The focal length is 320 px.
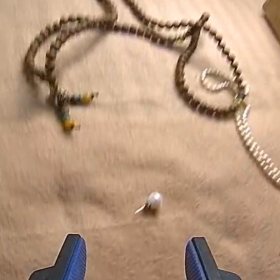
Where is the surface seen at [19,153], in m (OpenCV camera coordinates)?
(-0.070, 0.007, 0.176)

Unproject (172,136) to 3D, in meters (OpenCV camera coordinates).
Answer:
(0.022, -0.003, 0.216)

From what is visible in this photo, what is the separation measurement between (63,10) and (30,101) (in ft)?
0.315

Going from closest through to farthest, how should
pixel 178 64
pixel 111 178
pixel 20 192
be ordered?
pixel 20 192 → pixel 111 178 → pixel 178 64

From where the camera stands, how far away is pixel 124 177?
19.1 centimetres

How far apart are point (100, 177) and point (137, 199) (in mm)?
26

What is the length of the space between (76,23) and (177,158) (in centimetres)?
13.2

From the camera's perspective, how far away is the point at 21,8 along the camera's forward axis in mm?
230

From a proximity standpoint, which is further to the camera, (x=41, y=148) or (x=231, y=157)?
(x=231, y=157)

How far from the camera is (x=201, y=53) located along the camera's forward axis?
0.878 feet

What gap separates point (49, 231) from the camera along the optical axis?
161 mm

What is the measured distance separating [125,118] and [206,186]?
0.228 feet

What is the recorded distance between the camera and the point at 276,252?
0.660 ft

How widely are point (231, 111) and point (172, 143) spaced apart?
6.1 cm

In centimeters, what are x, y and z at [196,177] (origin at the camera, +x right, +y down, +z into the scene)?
(3.7, 2.4, 20.7)

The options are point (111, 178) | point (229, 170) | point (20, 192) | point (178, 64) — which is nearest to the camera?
point (20, 192)

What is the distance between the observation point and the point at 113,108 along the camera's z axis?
0.211m

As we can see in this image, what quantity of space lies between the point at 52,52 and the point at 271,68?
0.216 m

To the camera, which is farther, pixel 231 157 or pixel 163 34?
pixel 163 34

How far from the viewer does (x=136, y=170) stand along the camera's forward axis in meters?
0.195

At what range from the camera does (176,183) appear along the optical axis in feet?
0.657

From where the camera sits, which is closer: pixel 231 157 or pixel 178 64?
pixel 231 157

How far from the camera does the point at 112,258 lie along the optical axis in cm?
16.6
